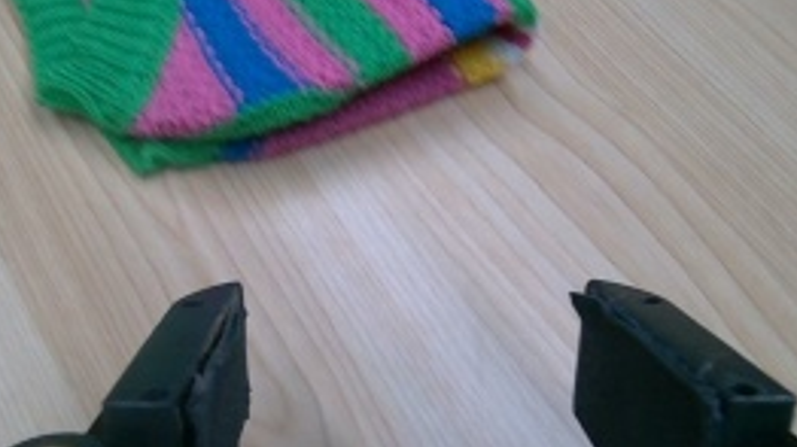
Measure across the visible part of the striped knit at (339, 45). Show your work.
True size ~ 14.5 cm
Opposite edges: (31, 45), (524, 45)
Size in pixels = 524 - 31 = 493 px
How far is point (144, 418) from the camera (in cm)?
6.8
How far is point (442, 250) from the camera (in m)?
0.174
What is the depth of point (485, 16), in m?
0.180
